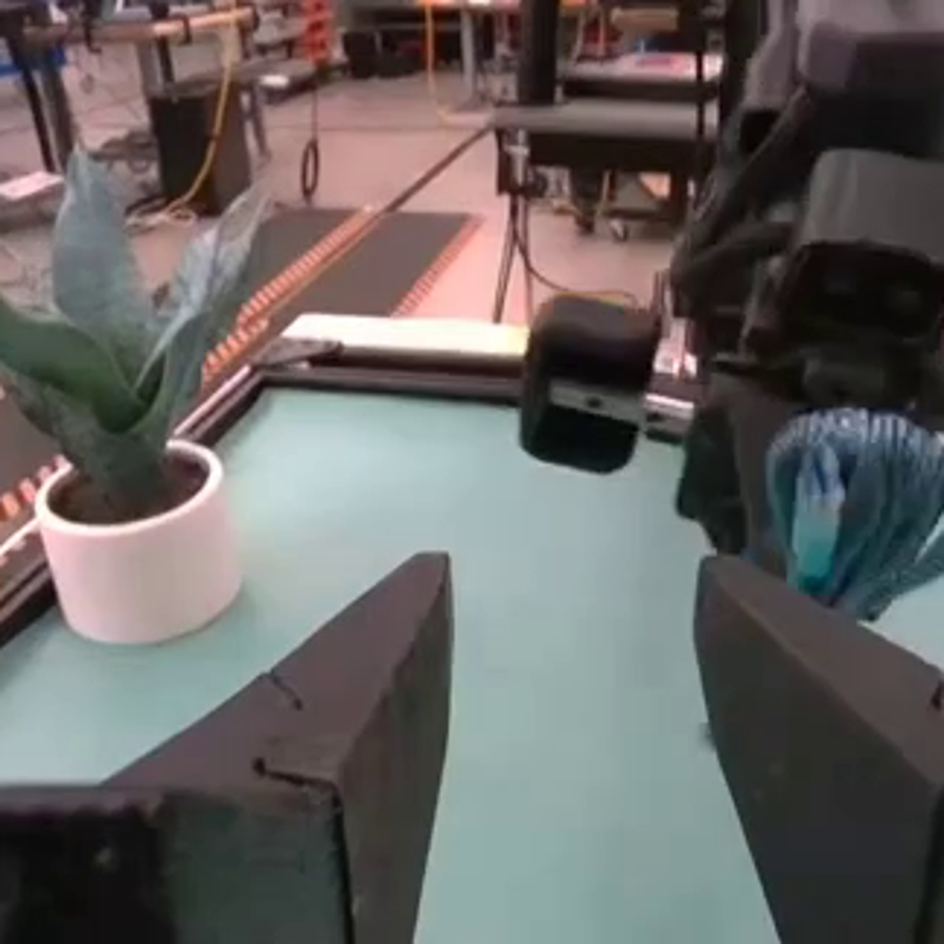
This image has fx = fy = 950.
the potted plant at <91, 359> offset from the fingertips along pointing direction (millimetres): 327
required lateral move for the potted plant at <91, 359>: left
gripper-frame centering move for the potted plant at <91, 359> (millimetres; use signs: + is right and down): (-198, 64)
